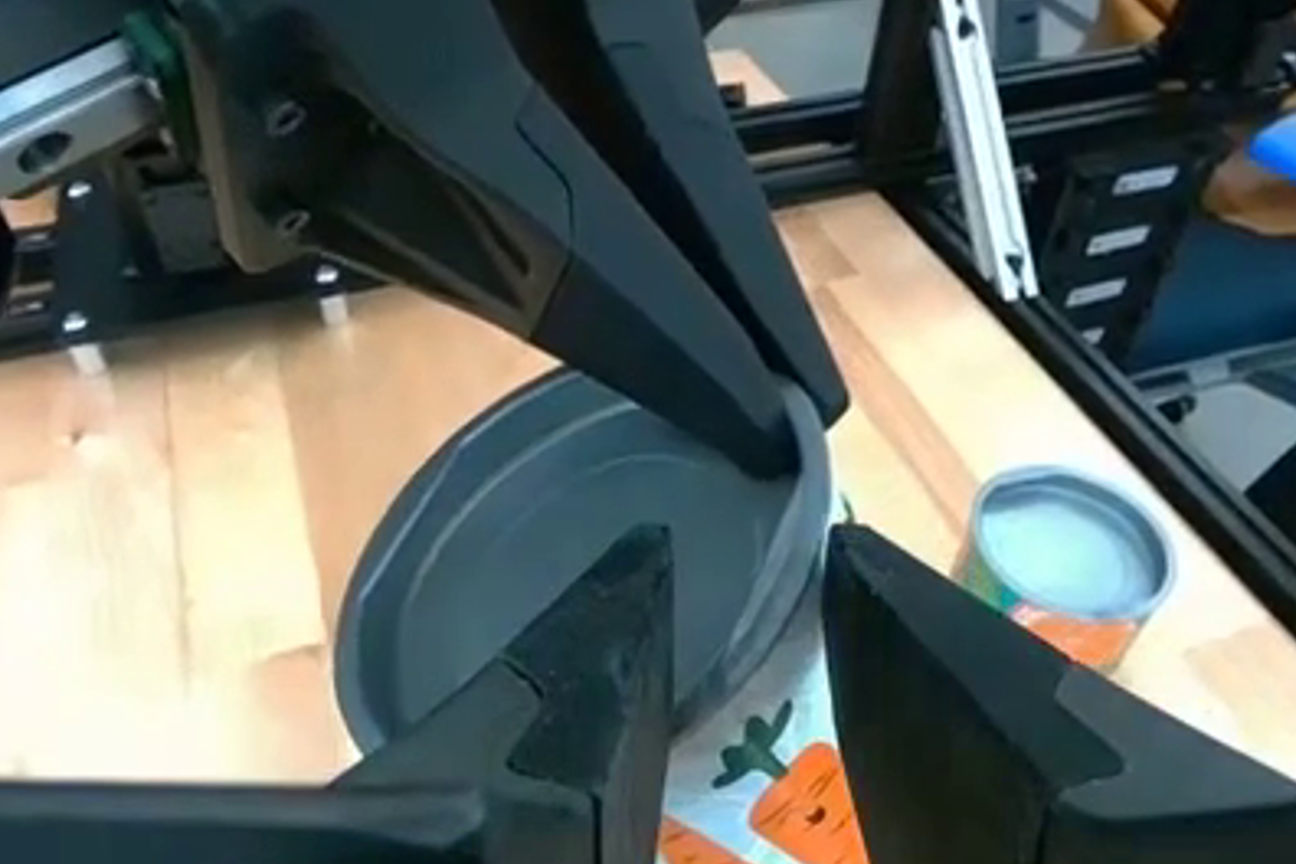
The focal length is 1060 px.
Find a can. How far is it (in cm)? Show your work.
Location: (1068, 554)
Endpoints: (980, 498), (1151, 612)
Size in the image = √((1151 − 980)² + (612 − 498)²) = 206 px
Real size ≈ 6.1 cm
Depth = focal length × real size / size in the image = 1060 × 6.1 / 206 = 31.4 cm
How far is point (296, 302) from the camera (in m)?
0.499
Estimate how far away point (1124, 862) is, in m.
0.051
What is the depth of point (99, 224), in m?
0.489
